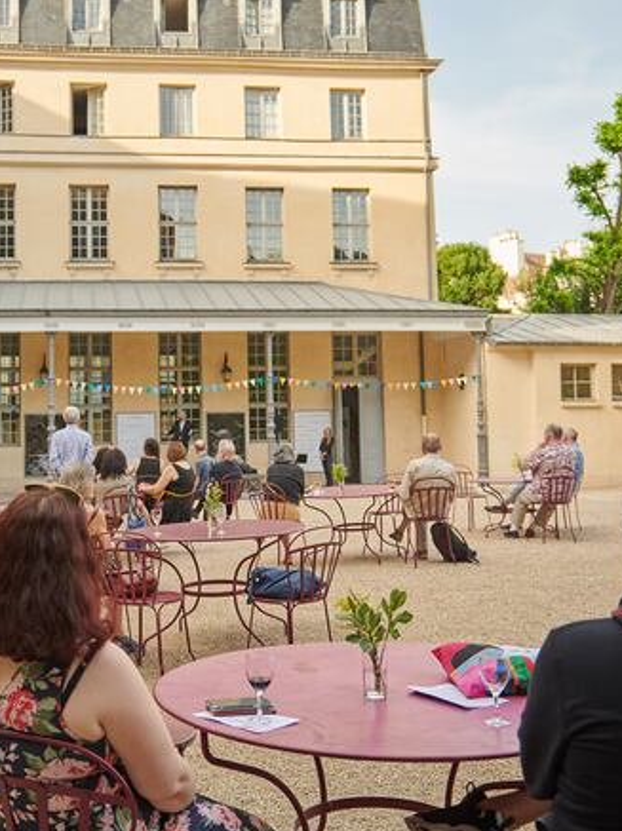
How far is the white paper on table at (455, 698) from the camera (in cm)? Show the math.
Edges: (410, 687), (501, 703)
True span ≈ 26.2 cm
Span in the image = sqrt((501 - 410)^2 + (703 - 687)^2) = 92 px
Focal length ≈ 960 px
Depth = focal length * true span / span in the image = 960 * 26.2 / 92 = 273.4 cm
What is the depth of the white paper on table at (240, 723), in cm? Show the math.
Edges: (193, 715), (299, 721)
True span ≈ 27.9 cm
Span in the image = sqrt((299 - 193)^2 + (721 - 715)^2) = 106 px
Depth = focal length * true span / span in the image = 960 * 27.9 / 106 = 252.7 cm
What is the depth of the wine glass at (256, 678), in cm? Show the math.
Edges: (256, 647), (262, 716)
True span ≈ 19.1 cm
Span in the image = sqrt((262 - 256)^2 + (716 - 647)^2) = 69 px
Depth = focal length * true span / span in the image = 960 * 19.1 / 69 = 265.7 cm
